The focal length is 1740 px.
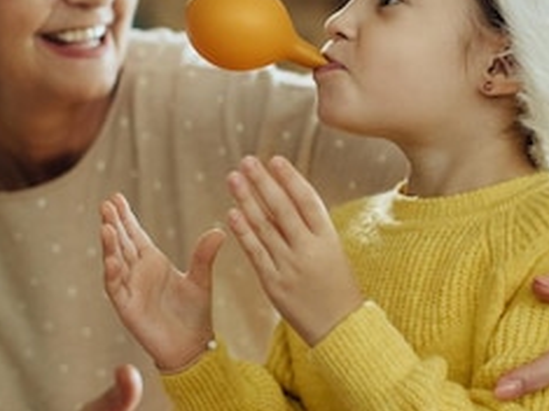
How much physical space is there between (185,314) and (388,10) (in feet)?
0.96

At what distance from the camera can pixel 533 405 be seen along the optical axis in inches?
50.4

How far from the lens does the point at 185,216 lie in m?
1.93

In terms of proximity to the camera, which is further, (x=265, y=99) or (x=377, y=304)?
(x=265, y=99)

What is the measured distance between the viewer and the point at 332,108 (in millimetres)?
1367

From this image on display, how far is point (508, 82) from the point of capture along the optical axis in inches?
54.6

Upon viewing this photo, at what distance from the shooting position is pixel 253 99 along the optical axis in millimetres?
1941

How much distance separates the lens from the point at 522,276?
4.31ft

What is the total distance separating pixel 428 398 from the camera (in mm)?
1246

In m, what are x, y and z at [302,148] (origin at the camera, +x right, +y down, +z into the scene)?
(0.03, -0.06, 1.85)

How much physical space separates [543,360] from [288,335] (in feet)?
0.93

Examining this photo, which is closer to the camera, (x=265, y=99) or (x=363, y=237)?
(x=363, y=237)

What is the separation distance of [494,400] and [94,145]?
0.81 m

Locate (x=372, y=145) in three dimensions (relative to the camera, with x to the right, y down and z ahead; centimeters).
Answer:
(10, -6, 179)

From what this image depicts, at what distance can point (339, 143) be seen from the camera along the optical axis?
1.82 metres

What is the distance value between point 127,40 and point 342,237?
58 cm

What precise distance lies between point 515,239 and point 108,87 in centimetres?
67

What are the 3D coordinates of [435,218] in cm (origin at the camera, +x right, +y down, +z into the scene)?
(13, 1, 140)

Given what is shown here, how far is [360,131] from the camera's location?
1391 millimetres

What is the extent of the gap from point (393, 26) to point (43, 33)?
0.60 m
